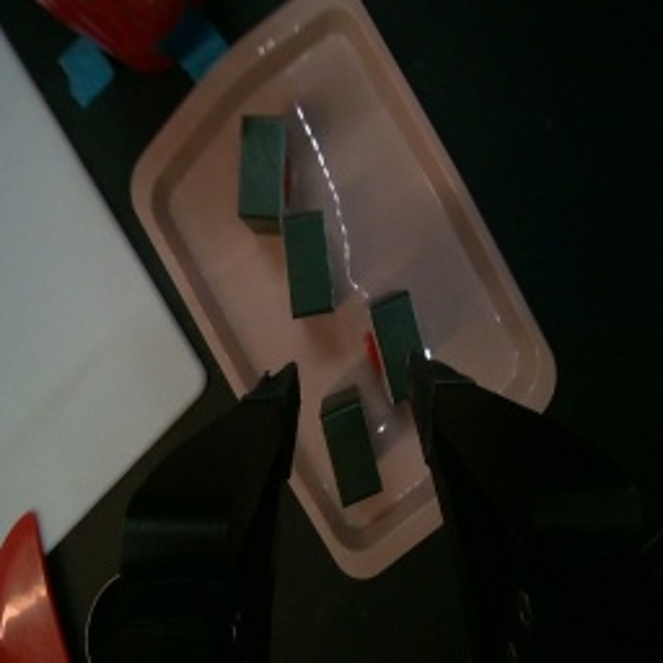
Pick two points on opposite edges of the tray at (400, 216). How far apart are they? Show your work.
Actual span ≈ 15.2 cm
Edges: (215, 355), (473, 208)
Span in pixels = √((473 − 215)² + (355 − 208)²) = 297 px
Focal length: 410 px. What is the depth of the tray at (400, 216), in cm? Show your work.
Depth = focal length × actual span / span in pixels = 410 × 15.2 / 297 = 21.0 cm
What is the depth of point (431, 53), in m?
0.23
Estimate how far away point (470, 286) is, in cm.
22.7
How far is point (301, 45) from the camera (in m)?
0.22
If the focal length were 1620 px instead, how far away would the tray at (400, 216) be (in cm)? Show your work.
Depth = focal length × actual span / span in pixels = 1620 × 15.2 / 297 = 82.9 cm
